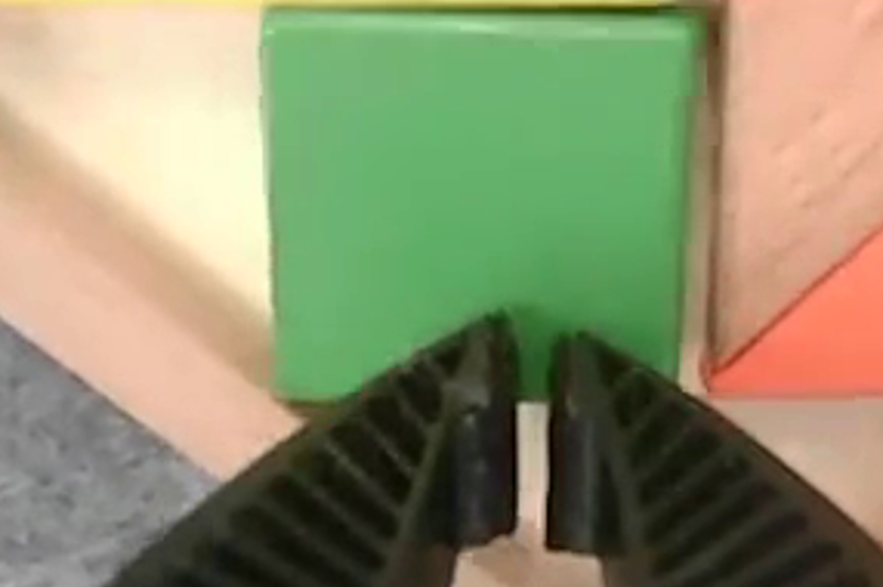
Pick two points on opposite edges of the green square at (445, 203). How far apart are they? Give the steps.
True span ≈ 3.6 cm
Opposite edges: (270, 205), (690, 202)
Span in the image = √((690 - 270)² + (205 - 202)²) = 420 px
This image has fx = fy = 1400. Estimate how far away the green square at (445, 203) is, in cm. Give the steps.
Distance = focal length · true span / span in the image = 1400 · 3.6 / 420 = 12.0 cm
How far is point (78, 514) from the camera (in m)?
0.14
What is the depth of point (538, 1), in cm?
11.4
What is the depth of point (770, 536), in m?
0.10
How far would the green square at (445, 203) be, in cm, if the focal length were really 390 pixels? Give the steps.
Distance = focal length · true span / span in the image = 390 · 3.6 / 420 = 3.3 cm
